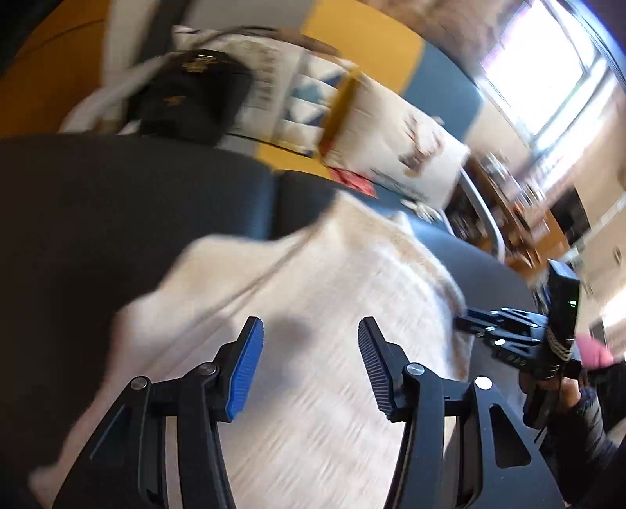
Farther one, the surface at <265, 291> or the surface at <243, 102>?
surface at <243, 102>
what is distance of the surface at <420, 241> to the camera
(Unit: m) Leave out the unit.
0.354
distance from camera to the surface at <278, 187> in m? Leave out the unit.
0.285
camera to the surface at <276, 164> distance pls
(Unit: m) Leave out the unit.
0.614
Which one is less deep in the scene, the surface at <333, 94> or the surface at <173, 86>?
surface at <173, 86>
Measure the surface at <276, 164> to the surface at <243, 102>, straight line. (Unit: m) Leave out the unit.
0.197
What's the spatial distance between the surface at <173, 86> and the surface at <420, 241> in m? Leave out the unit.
0.632
